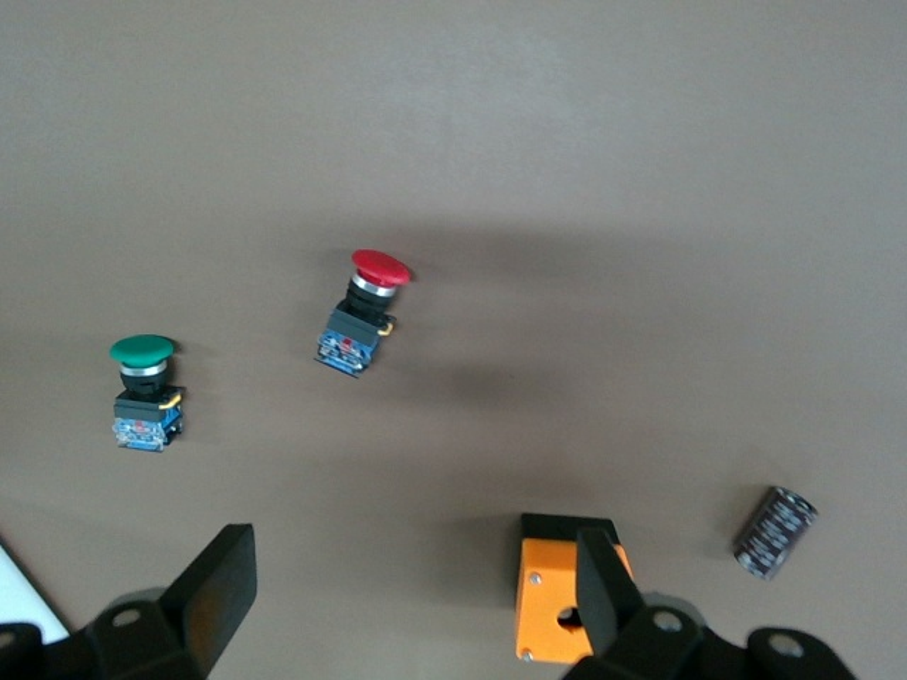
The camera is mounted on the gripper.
Which direction, left or right, must x grow across the image so that the green button at (145, 390) gets a smaller x than the small black cylinder at (775, 531)?
Right.

If I want a cropped picture showing the small black cylinder at (775, 531) without the green button at (145, 390), should I cut from the right or left side?
Left.

Picture a shutter sliding up over the image from the bottom. Which gets covered first: the small black cylinder at (775, 531) or the green button at (145, 390)?
The small black cylinder.

If your eyes travel up the frame, which of the red button at (366, 312) or the small black cylinder at (775, 531) is the final one they meet?
The red button.

